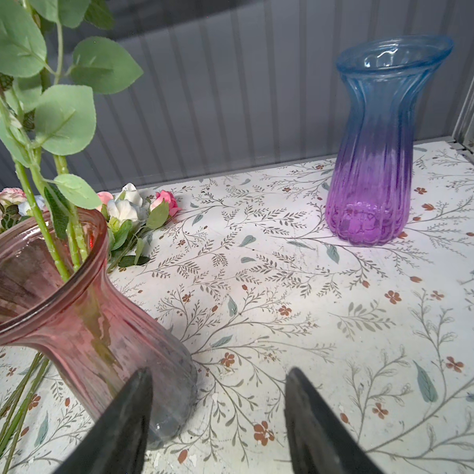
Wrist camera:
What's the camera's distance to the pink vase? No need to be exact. around 176 mm
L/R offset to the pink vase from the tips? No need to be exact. left: 138 mm
